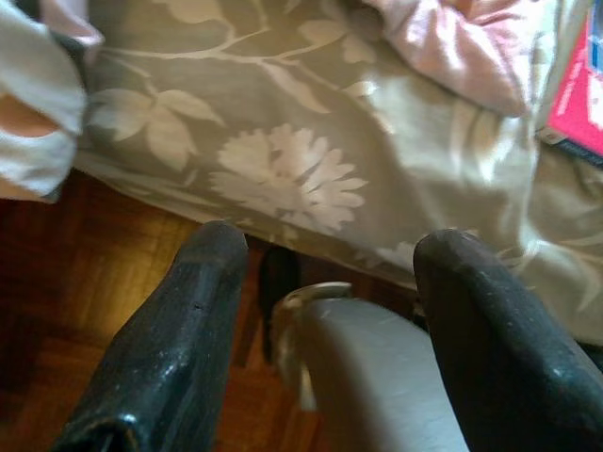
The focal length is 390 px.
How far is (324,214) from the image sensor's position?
28.4cm

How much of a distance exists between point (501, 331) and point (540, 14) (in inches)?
10.32

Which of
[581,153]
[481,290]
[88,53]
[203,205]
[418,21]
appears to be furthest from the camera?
[203,205]

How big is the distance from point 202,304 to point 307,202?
0.22 meters

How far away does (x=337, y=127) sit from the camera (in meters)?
0.25

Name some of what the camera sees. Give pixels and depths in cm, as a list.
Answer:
- wooden floor (85, 310): 63.3 cm

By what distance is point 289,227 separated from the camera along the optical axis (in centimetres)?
32.0

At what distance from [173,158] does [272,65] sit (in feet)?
0.30

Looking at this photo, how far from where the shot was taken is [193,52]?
228mm

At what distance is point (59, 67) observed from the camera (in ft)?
0.63

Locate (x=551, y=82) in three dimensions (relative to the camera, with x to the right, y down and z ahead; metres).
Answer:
(0.165, -0.097, 0.252)

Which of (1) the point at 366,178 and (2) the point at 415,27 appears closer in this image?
(2) the point at 415,27

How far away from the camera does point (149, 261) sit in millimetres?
641

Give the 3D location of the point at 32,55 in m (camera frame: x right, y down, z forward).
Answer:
(-0.132, -0.084, 0.182)

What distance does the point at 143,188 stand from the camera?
33.5cm

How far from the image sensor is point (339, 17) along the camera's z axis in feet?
0.75

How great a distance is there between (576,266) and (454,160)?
146 mm

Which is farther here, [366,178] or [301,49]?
[366,178]
